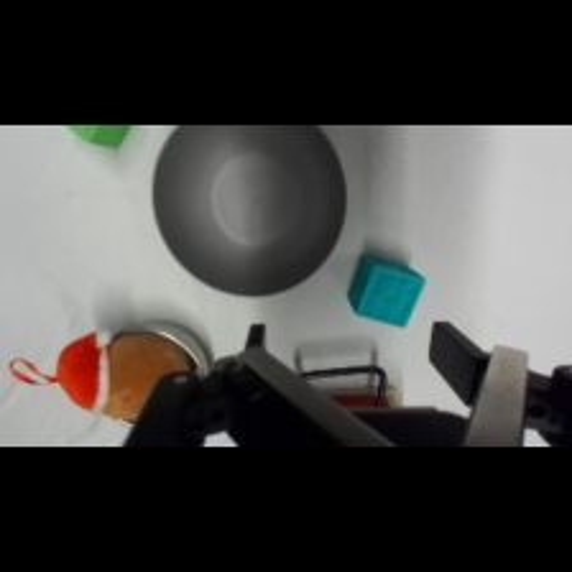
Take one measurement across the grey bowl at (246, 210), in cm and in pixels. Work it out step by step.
Actual span: about 17.3 cm
Opposite edges: (157, 210), (343, 210)
Apparent span = 343 - 157 = 186 px
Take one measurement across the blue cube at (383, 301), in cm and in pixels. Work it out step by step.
Actual span: about 5.9 cm
Opposite edges: (377, 321), (395, 265)
Apparent span = sqrt((395 - 377)^2 + (321 - 265)^2) = 59 px
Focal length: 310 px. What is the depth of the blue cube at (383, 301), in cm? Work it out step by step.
Distance = focal length * actual span / apparent span = 310 * 5.9 / 59 = 31.0 cm
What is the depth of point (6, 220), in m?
0.34
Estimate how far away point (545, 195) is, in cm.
33.0
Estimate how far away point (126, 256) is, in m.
0.35
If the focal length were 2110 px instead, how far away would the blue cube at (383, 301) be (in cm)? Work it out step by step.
Distance = focal length * actual span / apparent span = 2110 * 5.9 / 59 = 211.0 cm
